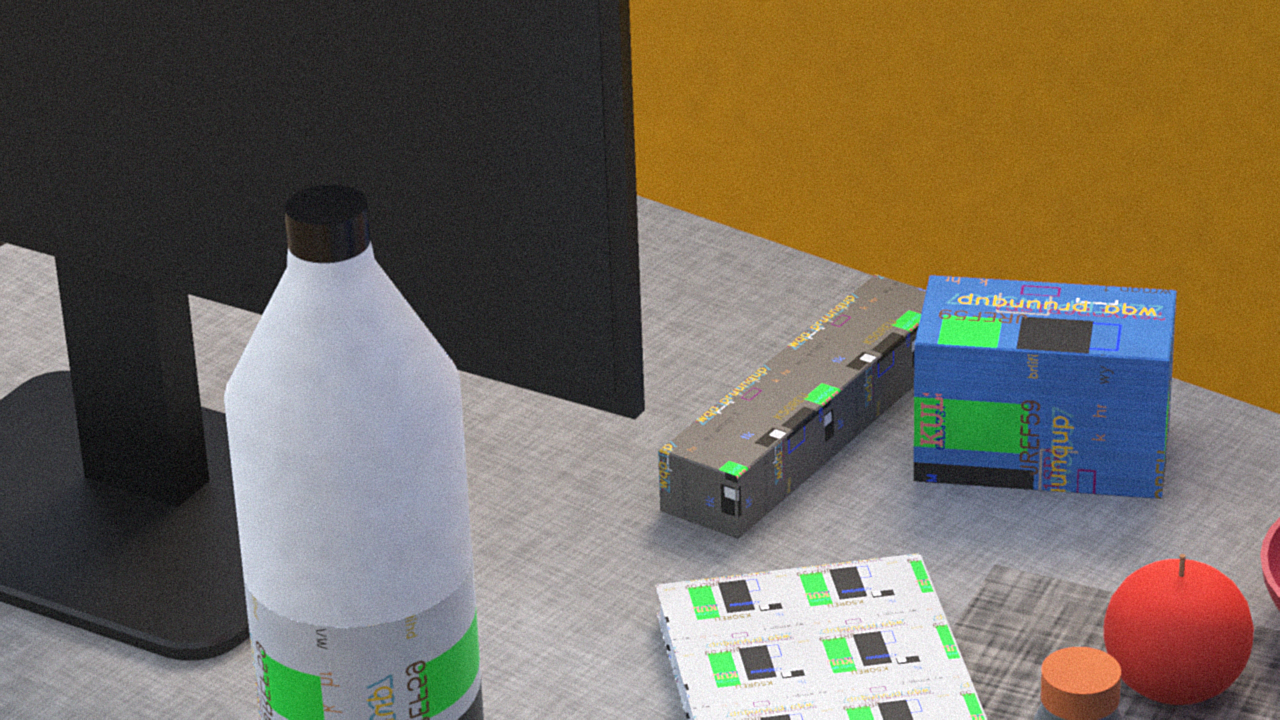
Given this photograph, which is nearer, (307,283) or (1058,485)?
(307,283)

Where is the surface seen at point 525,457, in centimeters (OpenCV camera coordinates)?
(-5.5, 4.7, 171.6)

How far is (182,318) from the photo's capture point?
163.7 centimetres

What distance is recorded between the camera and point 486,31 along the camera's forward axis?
1.424 m

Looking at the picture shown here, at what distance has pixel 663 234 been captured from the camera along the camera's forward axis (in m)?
1.897

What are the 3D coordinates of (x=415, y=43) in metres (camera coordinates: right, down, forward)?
(-0.091, -0.128, 1.446)

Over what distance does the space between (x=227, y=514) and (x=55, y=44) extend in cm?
24.5

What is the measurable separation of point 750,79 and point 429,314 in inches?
28.53

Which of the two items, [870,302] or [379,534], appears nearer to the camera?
[379,534]

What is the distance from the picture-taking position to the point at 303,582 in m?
1.329

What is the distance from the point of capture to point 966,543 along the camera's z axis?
1.642m

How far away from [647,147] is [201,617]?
0.763m

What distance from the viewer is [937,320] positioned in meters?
1.663

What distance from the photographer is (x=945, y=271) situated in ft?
7.136

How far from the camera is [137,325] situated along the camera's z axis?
1.626m

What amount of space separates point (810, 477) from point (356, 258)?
0.451 metres

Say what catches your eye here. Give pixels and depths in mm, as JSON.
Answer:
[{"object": "bottle", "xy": [352, 489], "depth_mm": 1304}]

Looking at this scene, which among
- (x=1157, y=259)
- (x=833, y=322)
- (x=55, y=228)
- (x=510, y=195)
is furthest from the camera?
(x=1157, y=259)
